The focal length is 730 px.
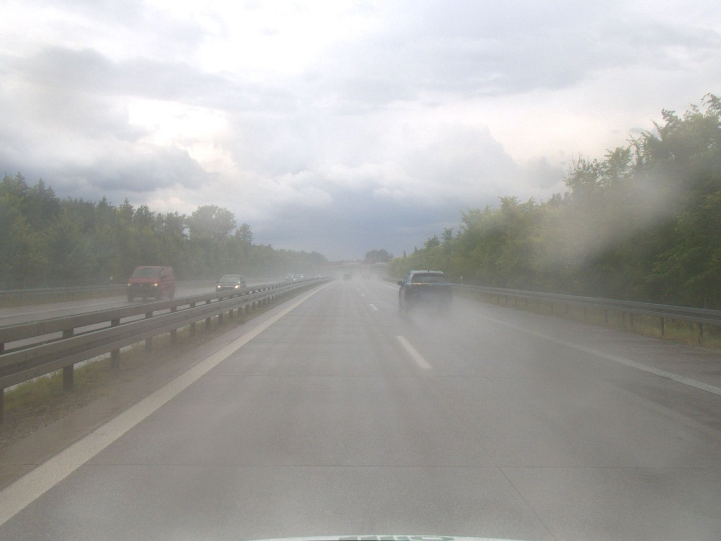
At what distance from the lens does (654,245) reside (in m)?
26.0

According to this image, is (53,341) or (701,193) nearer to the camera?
(53,341)

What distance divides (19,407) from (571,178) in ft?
87.3

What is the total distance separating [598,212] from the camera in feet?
101

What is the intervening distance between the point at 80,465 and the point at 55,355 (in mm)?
2668

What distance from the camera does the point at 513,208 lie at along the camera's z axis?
151 ft

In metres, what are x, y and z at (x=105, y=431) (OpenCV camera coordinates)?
(-2.44, 1.46, 6.96)

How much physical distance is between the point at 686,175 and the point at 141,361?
1892 cm

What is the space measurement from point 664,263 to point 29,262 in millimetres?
35438

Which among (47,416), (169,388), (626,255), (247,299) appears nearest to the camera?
(47,416)

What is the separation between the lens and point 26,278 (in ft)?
142

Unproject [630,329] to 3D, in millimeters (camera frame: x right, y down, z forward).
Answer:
(7291, 1530, 19711)

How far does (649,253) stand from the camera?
25.8m

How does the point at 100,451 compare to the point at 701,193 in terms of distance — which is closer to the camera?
the point at 100,451

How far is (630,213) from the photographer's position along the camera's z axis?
2820cm

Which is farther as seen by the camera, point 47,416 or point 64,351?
point 64,351

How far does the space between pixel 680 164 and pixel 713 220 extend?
2687mm

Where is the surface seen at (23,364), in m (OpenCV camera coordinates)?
(-3.44, 0.92, 7.40)

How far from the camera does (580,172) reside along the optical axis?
30465mm

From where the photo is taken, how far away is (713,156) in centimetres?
2213

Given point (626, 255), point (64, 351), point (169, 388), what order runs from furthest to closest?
1. point (626, 255)
2. point (169, 388)
3. point (64, 351)

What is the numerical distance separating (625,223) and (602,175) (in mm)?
4304

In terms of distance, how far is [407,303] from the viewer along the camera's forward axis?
25.3m
